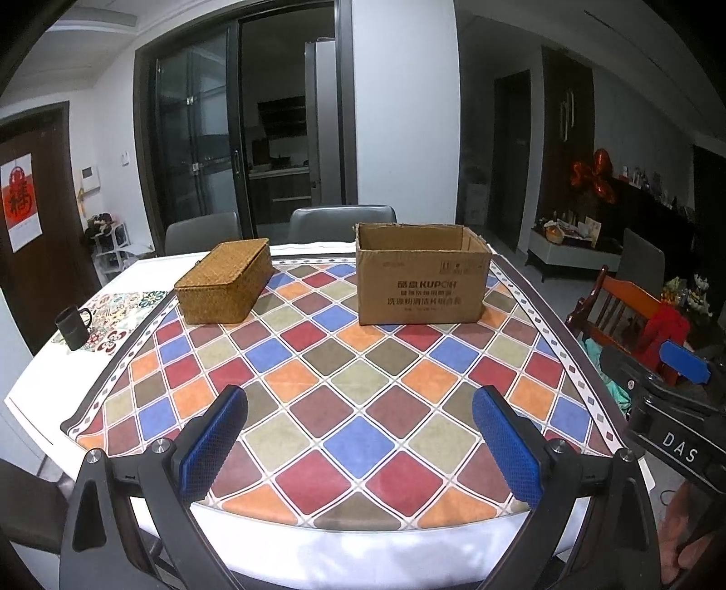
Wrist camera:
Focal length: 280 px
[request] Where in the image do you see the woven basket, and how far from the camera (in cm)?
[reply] (225, 282), 48.5cm
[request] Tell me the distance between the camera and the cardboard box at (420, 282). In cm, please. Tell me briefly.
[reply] Around 45.5cm.
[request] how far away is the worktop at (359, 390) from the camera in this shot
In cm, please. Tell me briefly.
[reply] Roughly 38.5cm from the viewpoint.
